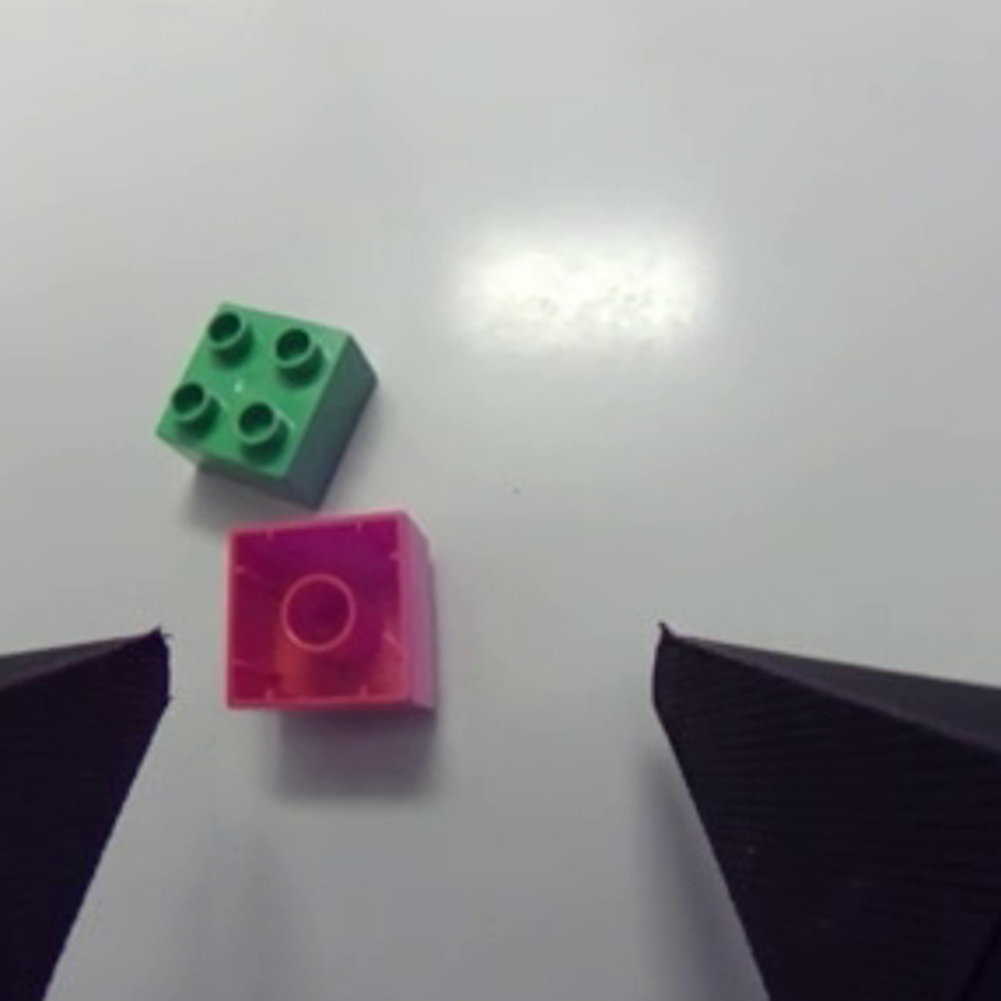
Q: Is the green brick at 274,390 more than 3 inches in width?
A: Nope
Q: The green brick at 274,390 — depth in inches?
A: Roughly 5.9 inches from the viewpoint.
